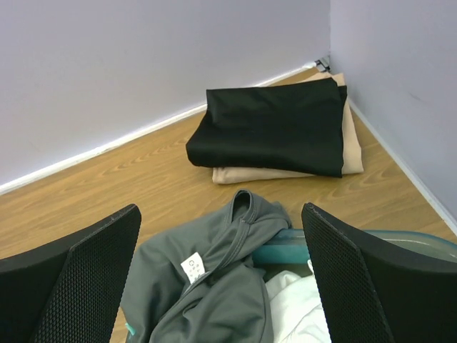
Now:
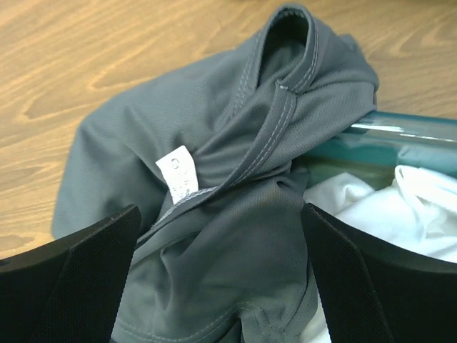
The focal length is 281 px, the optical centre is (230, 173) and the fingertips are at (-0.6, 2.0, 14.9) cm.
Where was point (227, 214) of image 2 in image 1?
[219, 284]
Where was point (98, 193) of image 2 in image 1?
[148, 280]
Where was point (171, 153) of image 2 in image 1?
[189, 257]
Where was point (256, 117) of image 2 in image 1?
[232, 235]
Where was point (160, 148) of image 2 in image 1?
[183, 256]
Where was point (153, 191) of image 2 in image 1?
[177, 283]
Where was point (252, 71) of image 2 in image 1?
[229, 216]
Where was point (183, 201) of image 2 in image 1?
[196, 280]
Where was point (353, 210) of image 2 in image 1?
[289, 287]
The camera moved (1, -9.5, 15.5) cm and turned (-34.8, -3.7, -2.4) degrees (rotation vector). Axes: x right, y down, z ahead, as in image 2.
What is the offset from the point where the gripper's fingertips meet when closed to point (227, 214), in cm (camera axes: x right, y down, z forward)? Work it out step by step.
Same point in image 1: (219, 284)
Lens distortion: small
Corrected for the turn = (219, 284) rotated by (34.8, 3.7, 2.4) degrees = (237, 107)
Shift in y = 107 - 214 = -107 px
Pixels from centre = 107 - 173 = -66 px
Depth = (focal length × move down - pixels from centre × move ahead) / shift = (281 × (-9.5) - (-66) × 15.5) / (-107) = (-2669.5 - (-1023)) / (-107) = -1646.5 / (-107) = 15.4 cm
Right of the camera = (x - centre x) × depth / focal length = (227 - 230) × 15.4 / 281 = -0.2 cm
Down from the camera = (y - centre y) × depth / focal length = (214 - 173) × 15.4 / 281 = 2.2 cm
Offset = (right, down, depth) - fingertips = (-0.2, 2.2, 15.4) - (-0.6, 2.0, 14.9) = (0.4, 0.2, 0.5) cm
Between the fingers? yes
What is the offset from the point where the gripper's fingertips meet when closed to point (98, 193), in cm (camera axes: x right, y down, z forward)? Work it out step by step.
Same point in image 1: (148, 280)
Lens distortion: small
Corrected for the turn = (148, 280) rotated by (34.8, 3.7, 2.4) degrees = (170, 100)
Shift in y = 100 - 193 = -93 px
Pixels from centre = 100 - 173 = -73 px
Depth = (focal length × move down - pixels from centre × move ahead) / shift = (281 × (-9.5) - (-73) × 15.5) / (-93) = (-2669.5 - (-1131.5)) / (-93) = -1538 / (-93) = 16.5 cm
Right of the camera = (x - centre x) × depth / focal length = (98 - 230) × 16.5 / 281 = -7.8 cm
Down from the camera = (y - centre y) × depth / focal length = (193 - 173) × 16.5 / 281 = 1.2 cm
Offset = (right, down, depth) - fingertips = (-7.8, 1.2, 16.5) - (-0.6, 2.0, 14.9) = (-7.2, -0.8, 1.6) cm
Between the fingers? no
